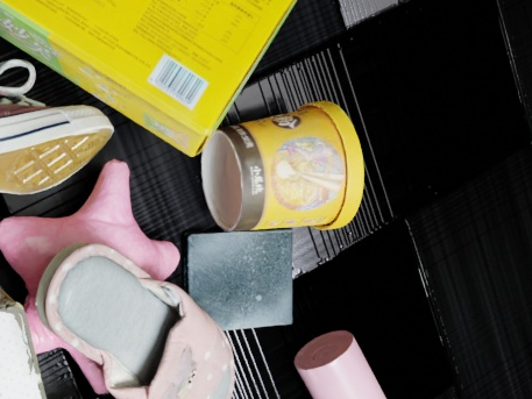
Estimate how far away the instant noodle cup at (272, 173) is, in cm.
98.0
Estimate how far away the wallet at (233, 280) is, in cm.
102.9
